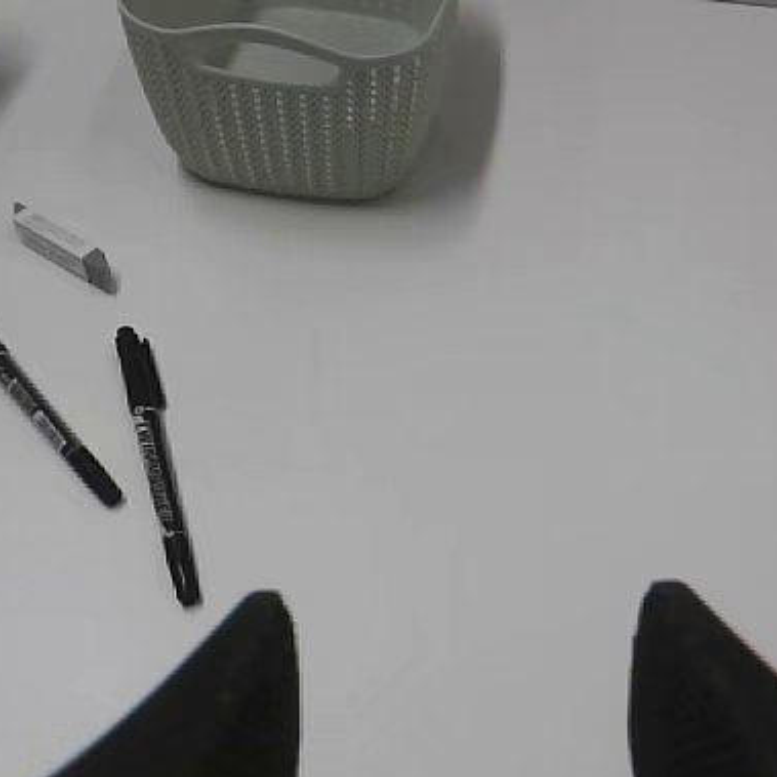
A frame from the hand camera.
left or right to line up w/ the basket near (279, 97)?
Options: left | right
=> left
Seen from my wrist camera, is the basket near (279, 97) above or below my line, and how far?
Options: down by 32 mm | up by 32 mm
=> up by 32 mm
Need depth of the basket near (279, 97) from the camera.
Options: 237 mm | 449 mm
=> 449 mm
